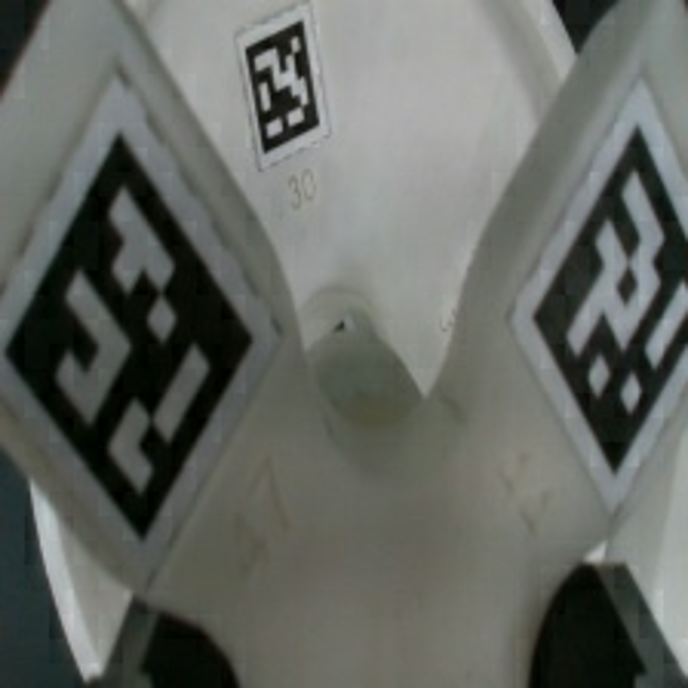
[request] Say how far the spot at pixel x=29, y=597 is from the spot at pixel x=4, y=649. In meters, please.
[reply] 0.016 m
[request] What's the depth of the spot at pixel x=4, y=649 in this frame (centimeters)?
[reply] 18.0 cm
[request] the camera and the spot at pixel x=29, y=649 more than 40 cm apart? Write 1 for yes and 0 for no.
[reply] 0
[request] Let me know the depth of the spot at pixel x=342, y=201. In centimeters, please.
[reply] 17.3 cm
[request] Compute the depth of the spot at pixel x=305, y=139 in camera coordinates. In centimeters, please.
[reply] 17.0 cm
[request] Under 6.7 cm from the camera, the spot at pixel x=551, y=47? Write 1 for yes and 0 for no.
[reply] 0
